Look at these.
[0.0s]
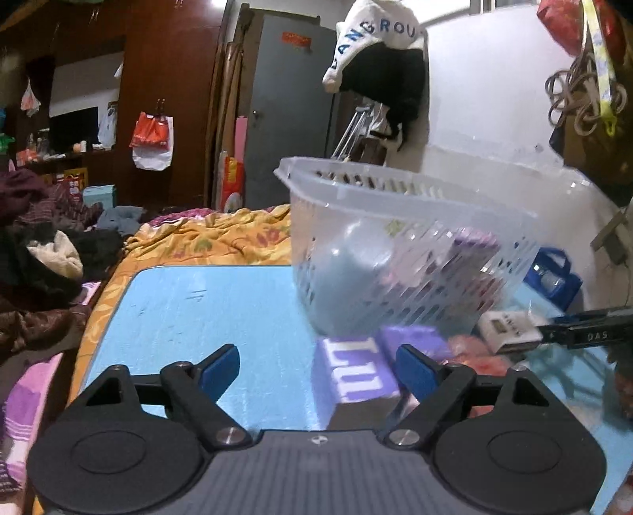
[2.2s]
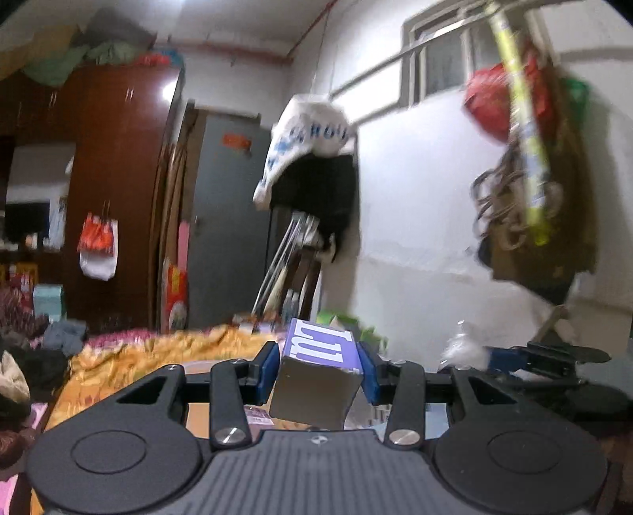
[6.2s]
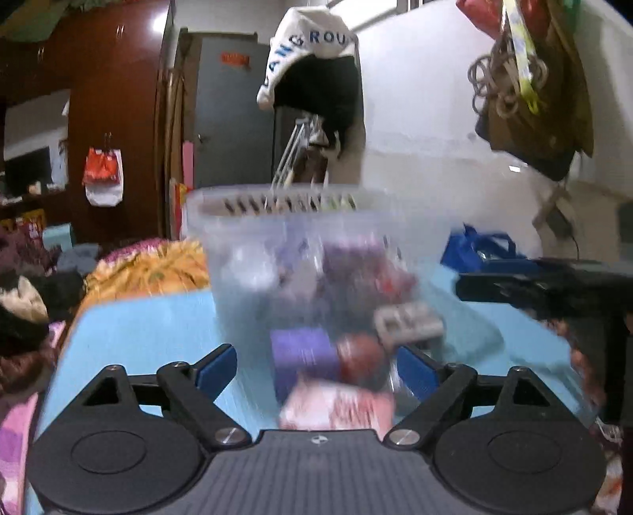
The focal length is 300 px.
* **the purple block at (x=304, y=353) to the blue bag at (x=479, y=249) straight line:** 752 mm
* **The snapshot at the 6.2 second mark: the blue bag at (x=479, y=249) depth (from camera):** 766 mm
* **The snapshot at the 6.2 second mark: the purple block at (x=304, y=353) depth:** 210 mm
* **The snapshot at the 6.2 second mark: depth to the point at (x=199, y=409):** 71 mm
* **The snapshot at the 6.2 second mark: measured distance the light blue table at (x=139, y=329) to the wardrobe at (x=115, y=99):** 2325 mm
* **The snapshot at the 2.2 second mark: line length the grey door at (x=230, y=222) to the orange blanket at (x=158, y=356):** 1789 mm
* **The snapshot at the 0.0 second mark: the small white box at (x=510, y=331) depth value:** 195 mm
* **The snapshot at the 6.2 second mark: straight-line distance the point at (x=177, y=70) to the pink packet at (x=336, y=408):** 2985 mm
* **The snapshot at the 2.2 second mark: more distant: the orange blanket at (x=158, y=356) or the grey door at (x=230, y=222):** the grey door
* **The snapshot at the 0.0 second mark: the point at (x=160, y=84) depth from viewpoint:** 1634 mm
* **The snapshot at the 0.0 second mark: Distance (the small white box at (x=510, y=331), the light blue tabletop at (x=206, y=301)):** 268 mm
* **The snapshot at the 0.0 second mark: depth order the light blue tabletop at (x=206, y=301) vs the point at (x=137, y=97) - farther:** the point at (x=137, y=97)
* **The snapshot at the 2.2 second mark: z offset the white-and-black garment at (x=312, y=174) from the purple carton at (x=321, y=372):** 1195 mm
